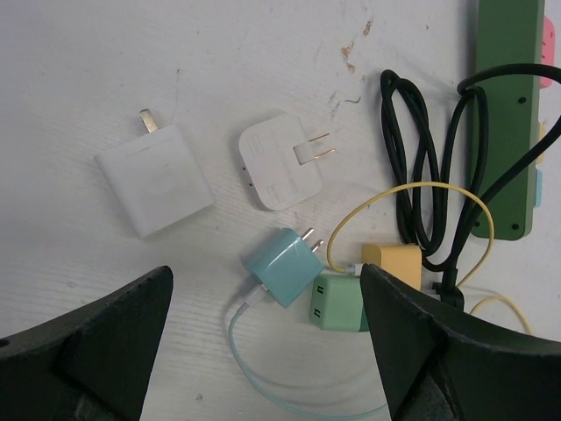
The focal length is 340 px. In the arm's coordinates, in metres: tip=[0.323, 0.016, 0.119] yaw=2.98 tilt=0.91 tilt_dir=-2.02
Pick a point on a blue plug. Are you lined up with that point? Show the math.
Blue plug: pixel (285, 265)
Where the gripper would land if lowered straight down: (222, 248)
Gap right in the image ≈ 0.040 m
Gap up in the image ≈ -0.011 m
Image right, in the arm's axes = (cos(yaw), sin(yaw)) = (cos(2.98), sin(2.98)) = (-0.987, 0.161)
Image up, in the arm's axes = (-sin(yaw), cos(yaw)) = (-0.161, -0.987)
Move = gap right * image right + gap up * image up = 0.040 * (-0.987, 0.161) + (-0.011) * (-0.161, -0.987) = (-0.038, 0.017) m
Target = tip + move = (0.323, 0.016) + (-0.038, 0.017) = (0.285, 0.033) m
Distance to move = sqrt((-0.038)^2 + 0.017^2) = 0.042 m
Lined up (within 0.02 m)? 0.042 >= 0.02, so no
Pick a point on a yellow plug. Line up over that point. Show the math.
Yellow plug: pixel (400, 260)
Where the gripper would land if lowered straight down: (222, 248)
Gap right in the image ≈ 0.140 m
Gap up in the image ≈ -0.013 m
Image right, in the arm's axes = (cos(yaw), sin(yaw)) = (cos(2.98), sin(2.98)) = (-0.987, 0.161)
Image up, in the arm's axes = (-sin(yaw), cos(yaw)) = (-0.161, -0.987)
Move = gap right * image right + gap up * image up = 0.140 * (-0.987, 0.161) + (-0.013) * (-0.161, -0.987) = (-0.136, 0.035) m
Target = tip + move = (0.323, 0.016) + (-0.136, 0.035) = (0.187, 0.051) m
Distance to move = sqrt((-0.136)^2 + 0.035^2) = 0.140 m
Lined up already (within 0.02 m)? 0.140 >= 0.02, so no
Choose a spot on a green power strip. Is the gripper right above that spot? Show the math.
Green power strip: pixel (511, 25)
Where the gripper would land if lowered straight down: (222, 248)
Gap right in the image ≈ 0.247 m
Gap up in the image ≈ 0.193 m
Image right, in the arm's axes = (cos(yaw), sin(yaw)) = (cos(2.98), sin(2.98)) = (-0.987, 0.161)
Image up, in the arm's axes = (-sin(yaw), cos(yaw)) = (-0.161, -0.987)
Move = gap right * image right + gap up * image up = 0.247 * (-0.987, 0.161) + 0.193 * (-0.161, -0.987) = (-0.275, -0.151) m
Target = tip + move = (0.323, 0.016) + (-0.275, -0.151) = (0.048, -0.135) m
Distance to move = sqrt((-0.275)^2 + (-0.151)^2) = 0.314 m
Lined up (within 0.02 m)? 0.314 >= 0.02, so no
